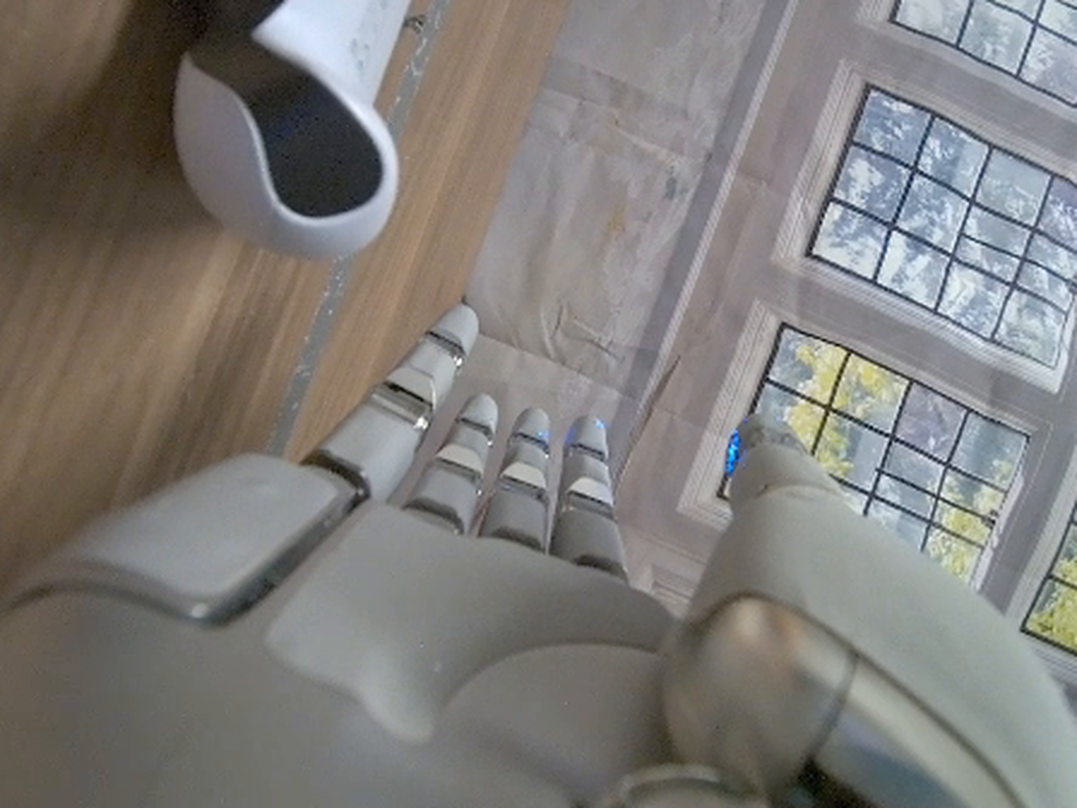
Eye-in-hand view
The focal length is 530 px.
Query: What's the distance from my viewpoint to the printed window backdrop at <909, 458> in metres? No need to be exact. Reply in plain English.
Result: Roughly 0.51 metres.
